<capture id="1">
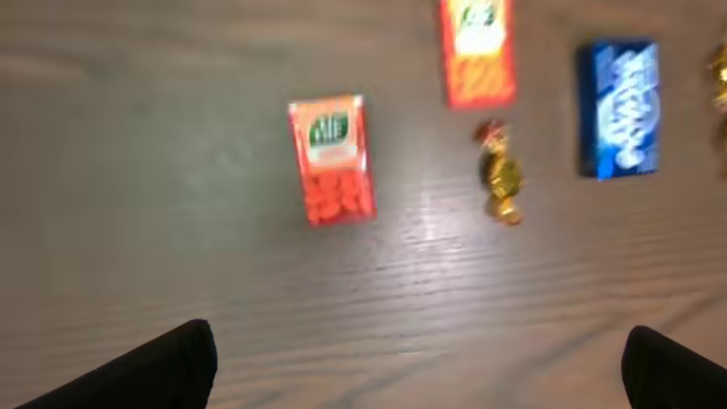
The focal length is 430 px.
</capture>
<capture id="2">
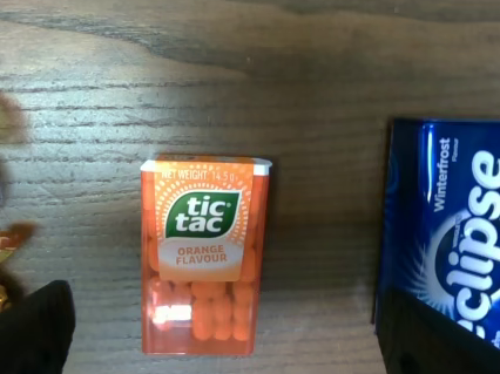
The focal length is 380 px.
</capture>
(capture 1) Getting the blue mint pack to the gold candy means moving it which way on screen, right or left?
left
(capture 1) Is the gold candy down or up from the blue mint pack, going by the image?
down
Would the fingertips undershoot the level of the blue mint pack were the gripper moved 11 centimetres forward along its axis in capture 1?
yes
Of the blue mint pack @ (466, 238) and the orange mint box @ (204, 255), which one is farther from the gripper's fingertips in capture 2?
blue mint pack
